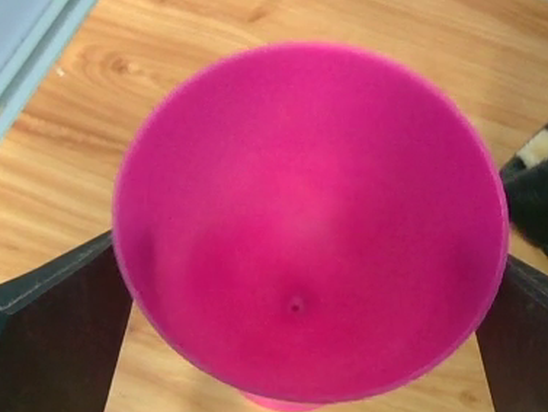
Check if pixel <375, 169> is closer to camera than pixel <387, 401>.
Yes.
In the actual world, pixel <262, 13> is how far from pixel <167, 262>, in mm?
Around 244 millimetres.
What distance is pixel <524, 224> from the camera at, in mm?
Around 280 millimetres.
Give me the depth of pixel <337, 136>. Report lengths in mm.
Around 153 millimetres.
